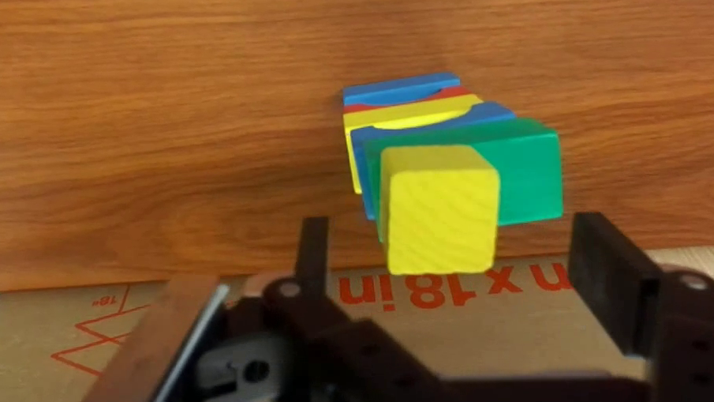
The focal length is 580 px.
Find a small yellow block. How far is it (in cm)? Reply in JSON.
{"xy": [443, 219], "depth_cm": 15.9}
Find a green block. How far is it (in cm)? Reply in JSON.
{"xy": [531, 180], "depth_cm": 18.2}
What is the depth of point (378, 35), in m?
0.31
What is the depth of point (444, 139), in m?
0.19
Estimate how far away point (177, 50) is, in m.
0.31
